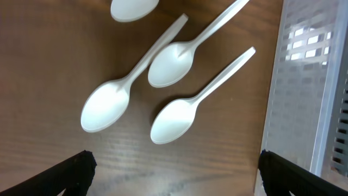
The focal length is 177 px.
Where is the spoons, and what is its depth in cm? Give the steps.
Pixel: (173, 120)
Edge pixels: (152, 141), (234, 60)
Size in the image = sqrt((234 - 152)^2 + (141 - 60)^2) = 115 px
Real size ≈ 13.9 cm
Depth = focal length * real size / size in the image = 177 * 13.9 / 115 = 21.4 cm
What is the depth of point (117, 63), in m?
0.197
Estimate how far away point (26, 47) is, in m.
0.180
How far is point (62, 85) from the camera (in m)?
0.189
